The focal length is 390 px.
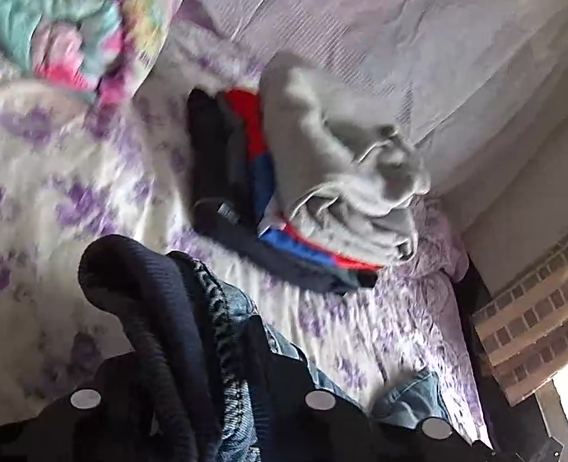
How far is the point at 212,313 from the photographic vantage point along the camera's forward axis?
0.11 m

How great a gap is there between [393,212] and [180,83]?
322mm

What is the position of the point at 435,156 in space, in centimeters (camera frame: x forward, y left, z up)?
(90.0, -38.2, 18.0)

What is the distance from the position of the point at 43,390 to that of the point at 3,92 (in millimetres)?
198

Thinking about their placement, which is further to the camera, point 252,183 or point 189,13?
point 189,13

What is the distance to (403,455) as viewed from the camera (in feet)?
0.22

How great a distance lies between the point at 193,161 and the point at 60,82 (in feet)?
0.53

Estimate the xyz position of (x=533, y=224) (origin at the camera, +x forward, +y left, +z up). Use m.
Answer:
(1.006, -0.773, 0.021)

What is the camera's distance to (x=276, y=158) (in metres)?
0.35

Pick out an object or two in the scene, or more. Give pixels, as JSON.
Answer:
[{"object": "jeans", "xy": [204, 354]}]

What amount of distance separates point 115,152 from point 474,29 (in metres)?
0.81

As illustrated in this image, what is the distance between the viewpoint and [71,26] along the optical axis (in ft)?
0.76

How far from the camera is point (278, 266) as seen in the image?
0.38m

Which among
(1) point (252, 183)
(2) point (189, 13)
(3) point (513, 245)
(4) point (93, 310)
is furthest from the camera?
(3) point (513, 245)

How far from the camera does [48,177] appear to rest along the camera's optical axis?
19.1cm

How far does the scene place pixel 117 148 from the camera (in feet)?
0.85

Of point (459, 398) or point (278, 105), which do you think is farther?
point (459, 398)

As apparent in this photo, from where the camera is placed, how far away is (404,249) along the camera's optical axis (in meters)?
0.47
